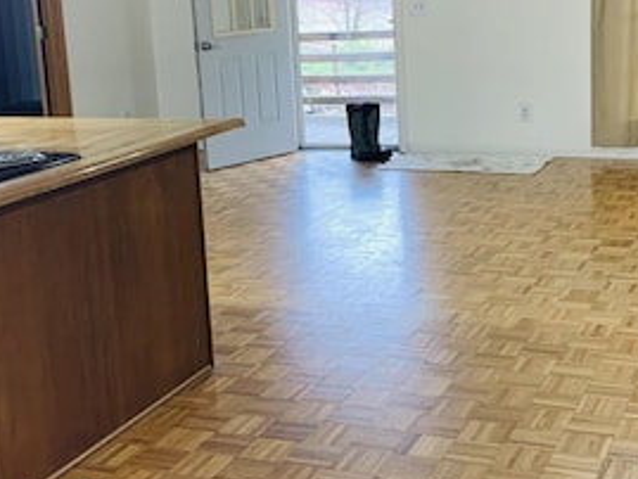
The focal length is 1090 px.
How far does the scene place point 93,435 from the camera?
312cm

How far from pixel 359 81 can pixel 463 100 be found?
5.81 ft

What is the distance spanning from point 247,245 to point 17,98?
2.73m

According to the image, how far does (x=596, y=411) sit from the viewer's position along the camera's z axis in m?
3.15

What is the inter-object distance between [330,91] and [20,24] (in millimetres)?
2741

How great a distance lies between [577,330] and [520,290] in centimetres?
52

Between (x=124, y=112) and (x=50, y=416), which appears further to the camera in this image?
(x=124, y=112)

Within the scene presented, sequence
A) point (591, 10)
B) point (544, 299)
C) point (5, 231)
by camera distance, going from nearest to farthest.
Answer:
point (5, 231) → point (544, 299) → point (591, 10)

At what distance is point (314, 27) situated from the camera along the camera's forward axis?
28.5 ft

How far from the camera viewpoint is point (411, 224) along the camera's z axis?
5.46 meters

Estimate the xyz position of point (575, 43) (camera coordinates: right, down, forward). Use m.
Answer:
(1.60, -1.23, 6.71)

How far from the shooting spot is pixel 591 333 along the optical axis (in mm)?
3771

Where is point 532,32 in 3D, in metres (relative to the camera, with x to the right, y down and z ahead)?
(1.36, -1.32, 6.82)

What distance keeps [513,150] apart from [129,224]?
14.1 feet

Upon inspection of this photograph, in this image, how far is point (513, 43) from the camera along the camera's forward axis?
6895mm

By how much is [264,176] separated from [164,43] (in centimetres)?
116

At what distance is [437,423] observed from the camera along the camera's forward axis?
3143mm

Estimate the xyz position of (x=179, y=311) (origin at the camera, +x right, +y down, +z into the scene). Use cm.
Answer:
(-44, 22, 348)

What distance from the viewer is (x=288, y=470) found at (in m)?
2.92

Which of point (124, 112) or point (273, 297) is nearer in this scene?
point (273, 297)

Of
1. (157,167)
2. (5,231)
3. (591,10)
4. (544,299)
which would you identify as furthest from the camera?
(591,10)

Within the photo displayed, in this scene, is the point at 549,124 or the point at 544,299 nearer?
the point at 544,299

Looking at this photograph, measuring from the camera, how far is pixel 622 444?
2943mm
